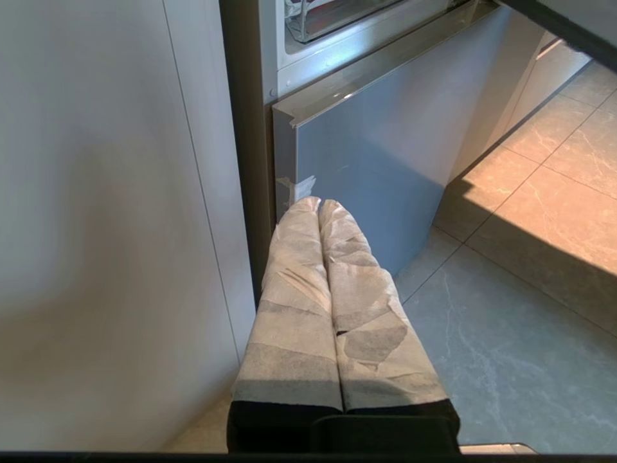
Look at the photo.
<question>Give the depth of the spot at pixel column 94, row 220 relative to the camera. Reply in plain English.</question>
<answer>The spot at pixel column 94, row 220 sits about 18.9 inches away.</answer>
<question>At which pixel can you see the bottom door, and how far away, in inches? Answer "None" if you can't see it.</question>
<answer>column 371, row 148, 28.4 inches</answer>
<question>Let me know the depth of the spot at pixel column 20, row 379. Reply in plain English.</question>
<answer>I'd estimate 20.9 inches.</answer>
